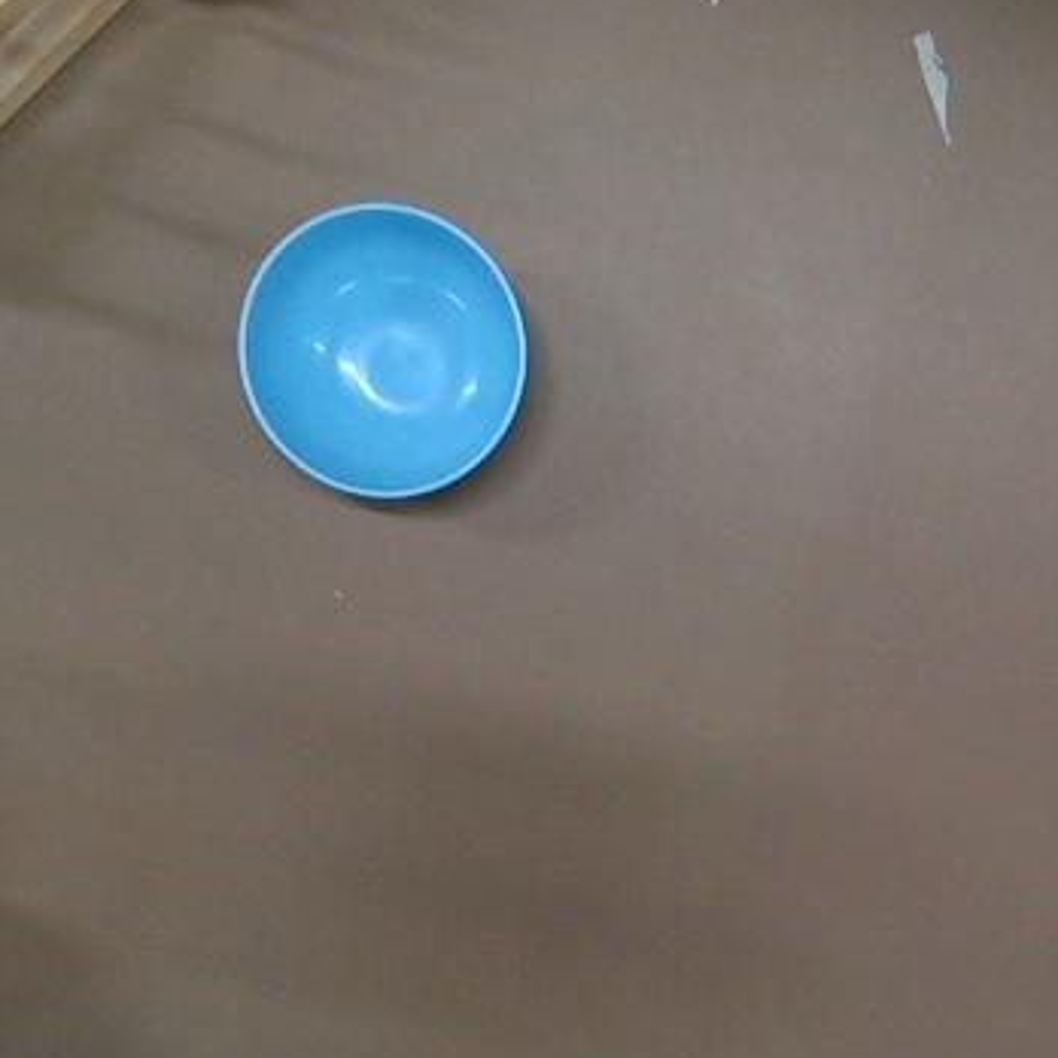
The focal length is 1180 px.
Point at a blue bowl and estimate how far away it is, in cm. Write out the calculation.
Pixel: (381, 335)
Edge pixels: (381, 205), (381, 497)
Apparent size = 497 - 205 = 292 px
Actual size ~ 13.6 cm
Depth = focal length * actual size / apparent size = 1180 * 13.6 / 292 = 55.0 cm
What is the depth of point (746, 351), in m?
0.602
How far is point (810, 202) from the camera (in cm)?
59.1
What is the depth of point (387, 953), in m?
0.649
